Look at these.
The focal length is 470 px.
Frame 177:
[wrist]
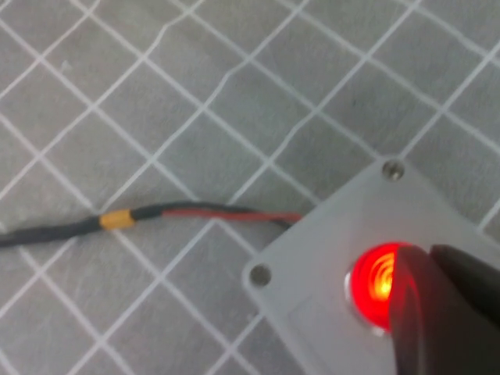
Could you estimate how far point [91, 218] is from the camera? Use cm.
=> 24.8 cm
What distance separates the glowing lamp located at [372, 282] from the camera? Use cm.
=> 14.0 cm
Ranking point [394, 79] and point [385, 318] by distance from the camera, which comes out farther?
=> point [394, 79]
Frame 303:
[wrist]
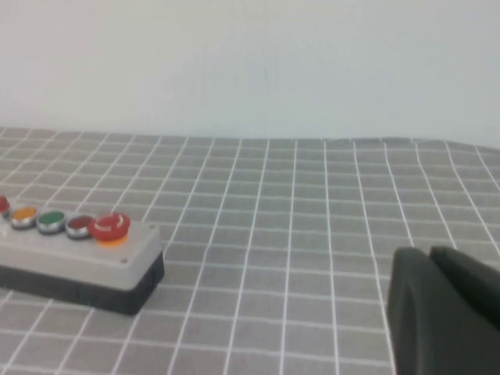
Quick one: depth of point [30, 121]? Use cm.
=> 88.4 cm
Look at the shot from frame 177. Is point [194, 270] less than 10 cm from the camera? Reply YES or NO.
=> NO
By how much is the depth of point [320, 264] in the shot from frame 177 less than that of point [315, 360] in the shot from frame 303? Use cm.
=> 25.7 cm
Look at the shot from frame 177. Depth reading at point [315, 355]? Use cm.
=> 15.3 cm
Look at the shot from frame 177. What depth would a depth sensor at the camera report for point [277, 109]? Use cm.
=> 25.8 cm
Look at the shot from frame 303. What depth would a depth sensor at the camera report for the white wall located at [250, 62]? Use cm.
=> 76.5 cm
